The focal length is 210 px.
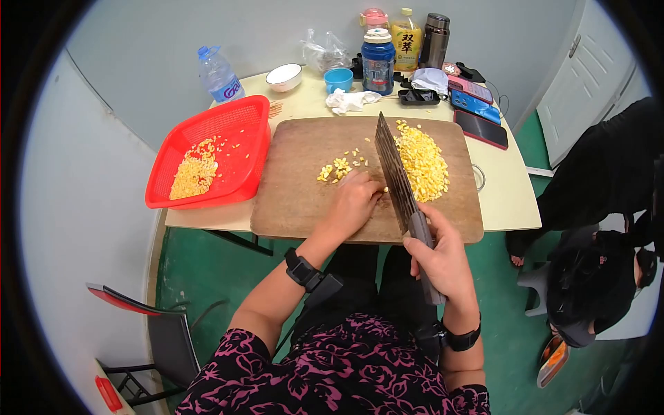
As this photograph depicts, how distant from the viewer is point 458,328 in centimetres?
22.3

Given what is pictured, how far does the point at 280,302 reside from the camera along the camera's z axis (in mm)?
289

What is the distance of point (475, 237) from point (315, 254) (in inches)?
11.17

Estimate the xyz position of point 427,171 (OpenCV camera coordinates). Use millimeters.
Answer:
(152, -71, 371)

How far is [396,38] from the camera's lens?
456 millimetres

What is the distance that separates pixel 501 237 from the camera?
104.8 centimetres

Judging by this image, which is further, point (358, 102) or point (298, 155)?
point (358, 102)

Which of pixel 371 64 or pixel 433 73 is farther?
pixel 433 73

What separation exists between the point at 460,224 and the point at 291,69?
60.4 centimetres

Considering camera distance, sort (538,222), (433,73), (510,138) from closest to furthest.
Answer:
(538,222) → (510,138) → (433,73)

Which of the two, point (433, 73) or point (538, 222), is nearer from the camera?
point (538, 222)

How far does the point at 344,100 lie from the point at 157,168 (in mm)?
555

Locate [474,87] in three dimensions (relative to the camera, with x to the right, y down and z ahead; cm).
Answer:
(41.0, -38.8, 50.7)

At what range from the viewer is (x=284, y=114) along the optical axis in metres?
0.529

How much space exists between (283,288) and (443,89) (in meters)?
0.626

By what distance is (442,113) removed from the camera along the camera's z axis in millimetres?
486

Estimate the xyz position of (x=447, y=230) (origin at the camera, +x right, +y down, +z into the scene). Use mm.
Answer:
(118, 25, 228)

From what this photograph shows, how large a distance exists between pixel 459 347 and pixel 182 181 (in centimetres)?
71.6

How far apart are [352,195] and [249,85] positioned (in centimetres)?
65.5

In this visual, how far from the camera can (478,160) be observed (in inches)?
16.19

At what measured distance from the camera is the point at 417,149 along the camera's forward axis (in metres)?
0.393

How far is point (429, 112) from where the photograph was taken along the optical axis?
48.7cm

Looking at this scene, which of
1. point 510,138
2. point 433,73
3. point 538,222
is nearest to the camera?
point 538,222
